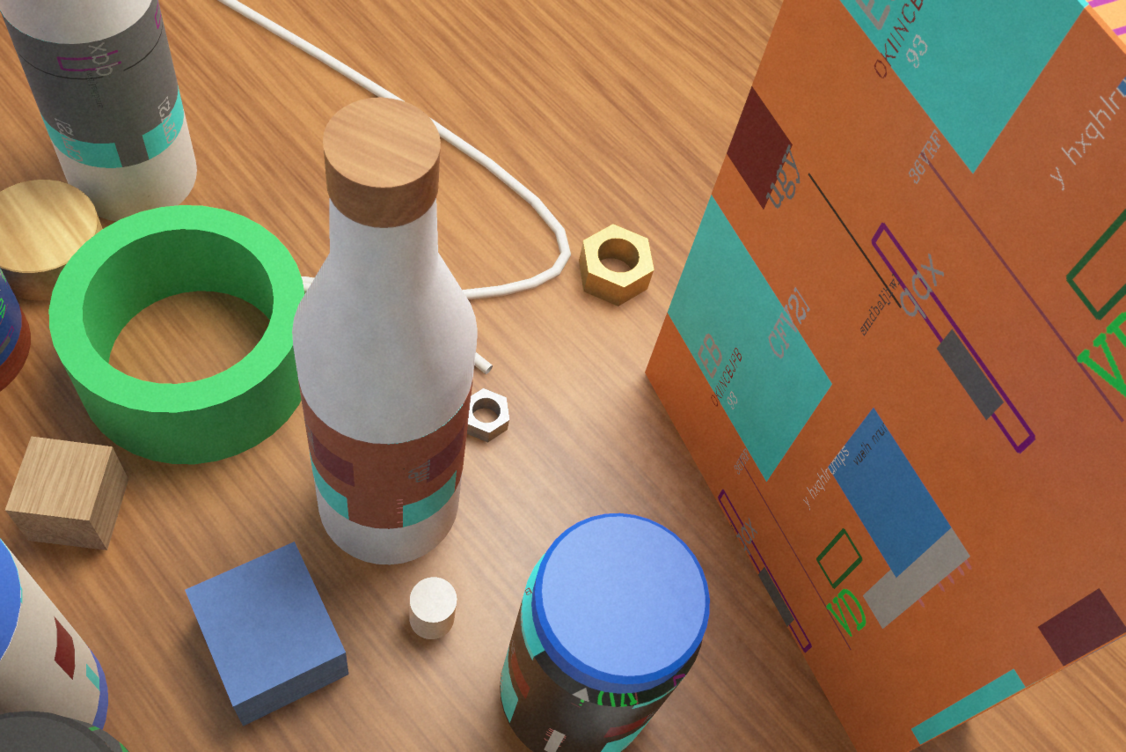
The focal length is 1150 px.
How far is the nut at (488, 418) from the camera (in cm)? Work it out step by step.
Physical span ≈ 2.3 cm
Edge pixels: (486, 441), (491, 392)
Apparent span = √((491 - 486)² + (441 - 392)²) = 49 px
Distance = focal length × physical span / apparent span = 1150 × 2.3 / 49 = 54.0 cm
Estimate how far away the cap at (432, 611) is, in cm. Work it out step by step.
Physical span ≈ 2.5 cm
Edge pixels: (431, 639), (434, 578)
Apparent span = √((434 - 431)² + (639 - 578)²) = 61 px
Distance = focal length × physical span / apparent span = 1150 × 2.5 / 61 = 47.1 cm
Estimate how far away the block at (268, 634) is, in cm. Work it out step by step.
Physical span ≈ 5.5 cm
Edge pixels: (237, 567), (298, 698)
Apparent span = √((298 - 237)² + (698 - 567)²) = 145 px
Distance = focal length × physical span / apparent span = 1150 × 5.5 / 145 = 43.6 cm
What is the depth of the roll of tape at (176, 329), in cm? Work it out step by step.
Physical span ≈ 11.1 cm
Edge pixels: (176, 206), (176, 463)
Apparent span = 463 - 206 = 257 px
Distance = focal length × physical span / apparent span = 1150 × 11.1 / 257 = 49.7 cm
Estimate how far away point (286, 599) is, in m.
0.437
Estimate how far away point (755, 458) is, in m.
0.464
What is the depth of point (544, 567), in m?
0.361
